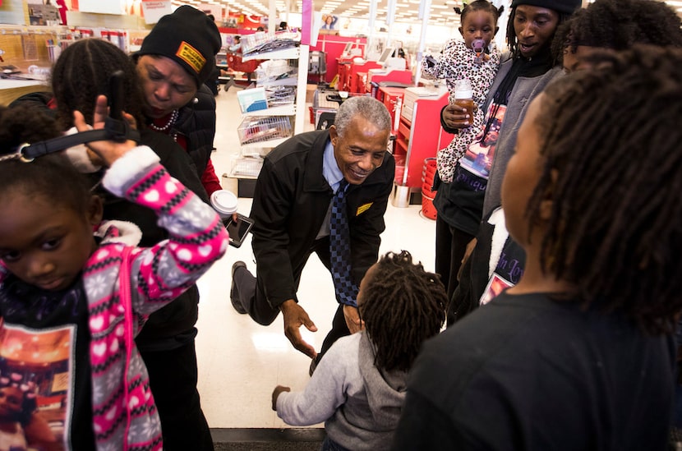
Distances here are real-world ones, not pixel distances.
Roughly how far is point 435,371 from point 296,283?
187cm

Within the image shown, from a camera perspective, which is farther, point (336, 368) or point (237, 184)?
point (237, 184)

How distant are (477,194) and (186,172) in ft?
4.10

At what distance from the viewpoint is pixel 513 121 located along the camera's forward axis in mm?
1516

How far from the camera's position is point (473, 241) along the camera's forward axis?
1.86 meters

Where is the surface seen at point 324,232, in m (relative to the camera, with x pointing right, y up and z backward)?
(-0.08, -0.04, -2.24)

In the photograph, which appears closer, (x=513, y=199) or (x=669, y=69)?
(x=669, y=69)

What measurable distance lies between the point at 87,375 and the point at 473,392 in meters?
0.82

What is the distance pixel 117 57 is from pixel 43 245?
1.81 ft

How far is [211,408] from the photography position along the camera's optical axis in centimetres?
209

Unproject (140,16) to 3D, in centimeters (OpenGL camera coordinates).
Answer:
(-294, 305, -651)

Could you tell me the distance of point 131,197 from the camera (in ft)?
2.85

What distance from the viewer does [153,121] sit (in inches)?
65.7

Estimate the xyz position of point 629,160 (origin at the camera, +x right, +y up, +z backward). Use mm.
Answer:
(319, 72, -492)

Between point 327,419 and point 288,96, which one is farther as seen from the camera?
point 288,96

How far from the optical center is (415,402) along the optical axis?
0.58 meters

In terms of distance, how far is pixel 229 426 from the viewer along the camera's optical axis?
1.99 metres

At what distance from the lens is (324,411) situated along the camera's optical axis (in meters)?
1.33

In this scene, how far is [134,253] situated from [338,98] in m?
6.38

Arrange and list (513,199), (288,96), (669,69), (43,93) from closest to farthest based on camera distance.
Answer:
(669,69) → (513,199) → (43,93) → (288,96)

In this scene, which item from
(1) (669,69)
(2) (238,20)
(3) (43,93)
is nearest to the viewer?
(1) (669,69)

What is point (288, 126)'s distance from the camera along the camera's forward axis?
4.85 m

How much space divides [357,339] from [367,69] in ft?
31.5
